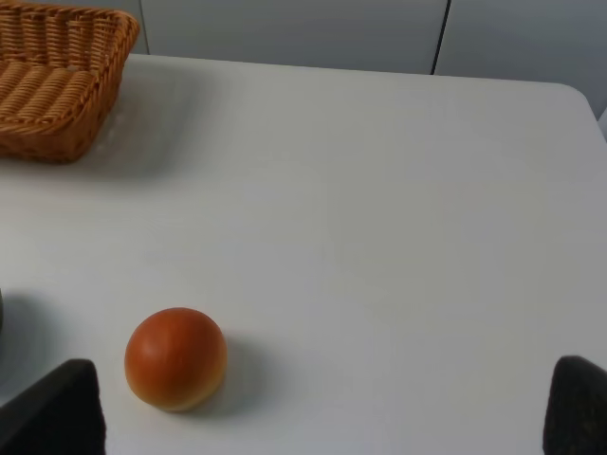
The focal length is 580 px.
[request] Tell me the distance between the camera and the spot at pixel x=57, y=318. [meters] Round it. Leave out the unit.
[reply] 0.42
[request] Tell me the distance between the camera and the spot at pixel x=369, y=27. [meters] Round it. Leave out the unit.
[reply] 0.72
[request] Tell me the distance between the camera and the spot at pixel x=537, y=226. [meters] Round it. Leave out the unit.
[reply] 0.52
[request] Tell me the distance between the camera and the spot at pixel x=550, y=158. [meters] Round it. Leave out the unit.
[reply] 0.58
